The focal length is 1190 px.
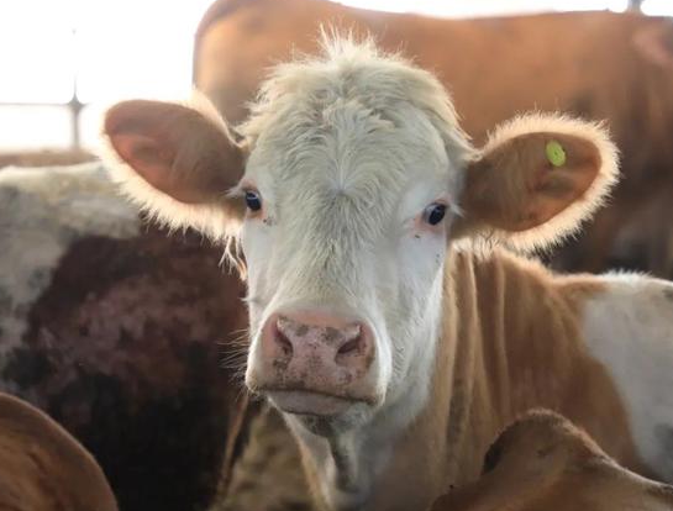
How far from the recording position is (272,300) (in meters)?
1.68

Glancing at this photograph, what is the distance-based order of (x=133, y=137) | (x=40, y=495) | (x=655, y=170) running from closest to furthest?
(x=40, y=495)
(x=133, y=137)
(x=655, y=170)

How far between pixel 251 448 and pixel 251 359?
127cm

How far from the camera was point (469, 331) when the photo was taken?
2.08 metres

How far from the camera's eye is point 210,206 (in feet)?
6.65

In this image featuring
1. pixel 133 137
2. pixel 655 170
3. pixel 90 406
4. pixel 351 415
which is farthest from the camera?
pixel 655 170

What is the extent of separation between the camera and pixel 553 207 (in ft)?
6.40

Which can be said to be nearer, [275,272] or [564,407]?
[275,272]

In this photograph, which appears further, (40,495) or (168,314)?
(168,314)

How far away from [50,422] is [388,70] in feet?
2.65

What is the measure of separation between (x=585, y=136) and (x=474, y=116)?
257 cm

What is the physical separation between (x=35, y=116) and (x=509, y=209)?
11.6ft

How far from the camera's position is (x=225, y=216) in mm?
2021

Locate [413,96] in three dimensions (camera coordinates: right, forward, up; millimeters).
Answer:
(124, 1923, 257)

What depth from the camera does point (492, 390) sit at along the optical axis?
210cm

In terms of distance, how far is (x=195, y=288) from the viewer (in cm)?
252

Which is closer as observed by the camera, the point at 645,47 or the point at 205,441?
the point at 205,441

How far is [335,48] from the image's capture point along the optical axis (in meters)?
2.08

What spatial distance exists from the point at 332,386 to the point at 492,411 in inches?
23.5

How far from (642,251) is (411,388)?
2597mm

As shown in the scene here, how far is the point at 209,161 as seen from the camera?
1.98 m

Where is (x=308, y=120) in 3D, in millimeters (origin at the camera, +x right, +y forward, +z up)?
(-44, 1842, 209)

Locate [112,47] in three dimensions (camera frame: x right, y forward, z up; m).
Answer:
(-0.92, 4.93, 0.86)
